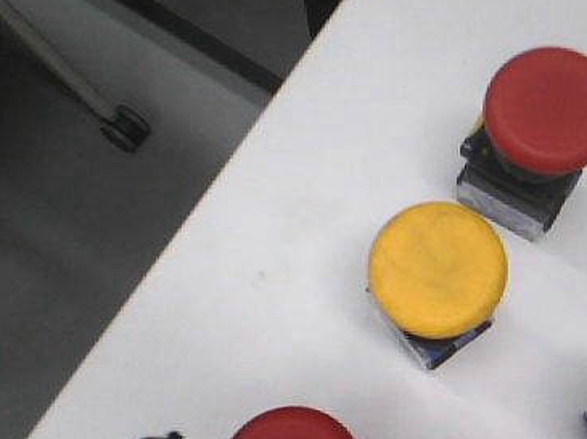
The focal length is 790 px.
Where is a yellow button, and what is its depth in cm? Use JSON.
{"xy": [436, 269], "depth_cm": 21.1}
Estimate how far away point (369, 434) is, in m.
0.277
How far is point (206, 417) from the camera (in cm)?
27.7
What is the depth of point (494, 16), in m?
0.307
